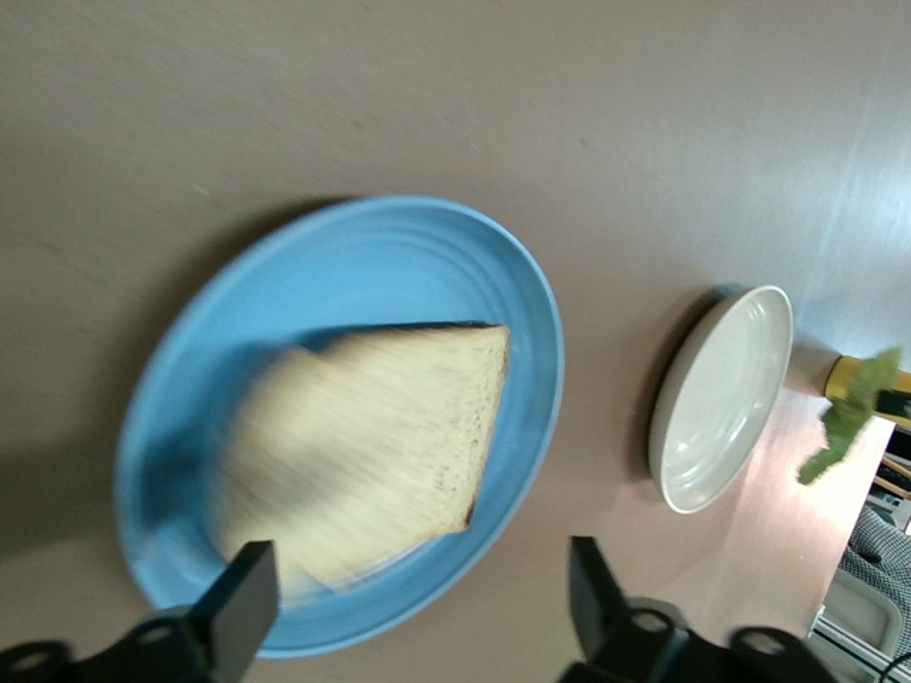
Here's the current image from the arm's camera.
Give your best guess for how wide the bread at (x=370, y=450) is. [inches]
About 4 in, judging by the image.

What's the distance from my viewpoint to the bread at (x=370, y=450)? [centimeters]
Somewhere near 21 cm.

